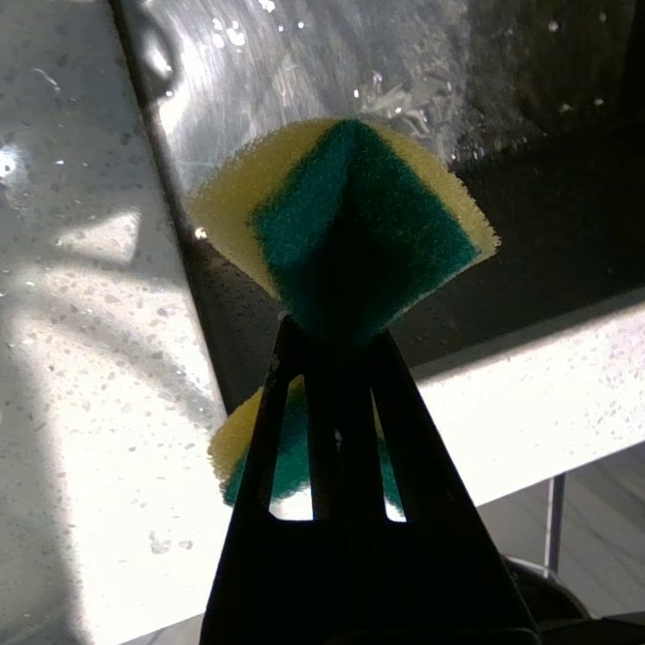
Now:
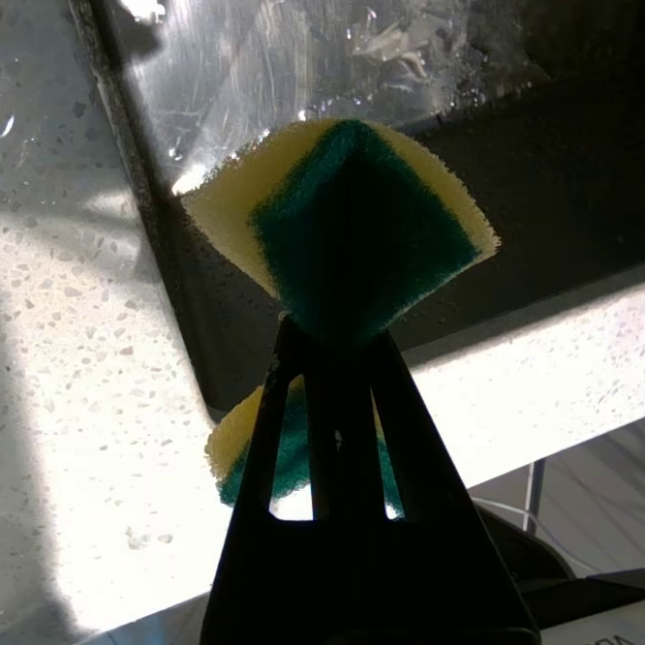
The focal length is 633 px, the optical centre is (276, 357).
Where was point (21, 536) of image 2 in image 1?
[53, 534]
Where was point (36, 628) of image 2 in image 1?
[61, 633]
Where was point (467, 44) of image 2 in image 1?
[465, 103]
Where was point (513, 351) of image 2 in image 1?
[511, 368]
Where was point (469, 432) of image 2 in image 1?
[473, 448]
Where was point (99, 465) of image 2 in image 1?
[127, 466]
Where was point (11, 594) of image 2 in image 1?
[39, 595]
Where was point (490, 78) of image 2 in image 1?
[488, 134]
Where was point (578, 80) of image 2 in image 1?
[570, 136]
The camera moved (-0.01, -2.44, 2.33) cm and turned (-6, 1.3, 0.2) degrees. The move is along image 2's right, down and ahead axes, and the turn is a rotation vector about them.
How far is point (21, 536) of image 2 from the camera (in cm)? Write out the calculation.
Match in image 1: (53, 534)
Lens distortion: small
With the camera's turn undone = (53, 534) rotated by (6, -1.3, -0.2) degrees = (43, 466)
Disparity in y = 466 - 536 = -70 px
Pixels from centre = 466 - 357 = 109 px
Depth = (focal length * move down - pixels from centre * move ahead) / disparity = (633 * (-2.44) - 109 * 2.33) / (-70) = (-1544.52 - 253.97) / (-70) = -1798.49 / (-70) = 25.7 cm
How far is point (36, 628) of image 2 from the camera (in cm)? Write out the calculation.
Match in image 1: (61, 633)
Lens distortion: small
With the camera's turn undone = (61, 633) rotated by (6, -1.3, -0.2) degrees = (54, 560)
Disparity in y = 560 - 628 = -68 px
Pixels from centre = 560 - 357 = 203 px
Depth = (focal length * move down - pixels from centre * move ahead) / disparity = (633 * (-2.44) - 203 * 2.33) / (-68) = (-1544.52 - 472.99) / (-68) = -2017.51 / (-68) = 29.7 cm
